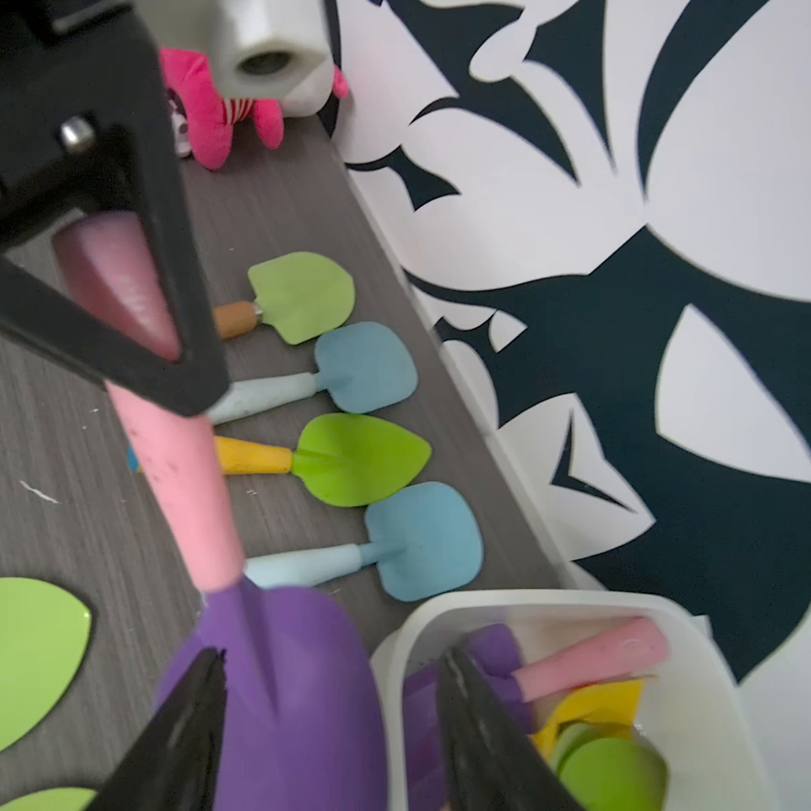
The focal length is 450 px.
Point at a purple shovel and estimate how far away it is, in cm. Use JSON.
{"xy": [275, 694], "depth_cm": 14.7}
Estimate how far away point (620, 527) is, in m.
0.352
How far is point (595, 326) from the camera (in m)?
0.335
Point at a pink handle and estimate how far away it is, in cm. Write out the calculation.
Position in the image: (630, 649)
Endpoints: (521, 692), (663, 635)
Size in the image = sqrt((663 - 521)**2 + (692 - 635)**2) = 153 px
Physical size ~ 9.9 cm
Distance = focal length * physical size / size in the image = 450 * 9.9 / 153 = 29.1 cm
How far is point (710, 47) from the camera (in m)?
0.251
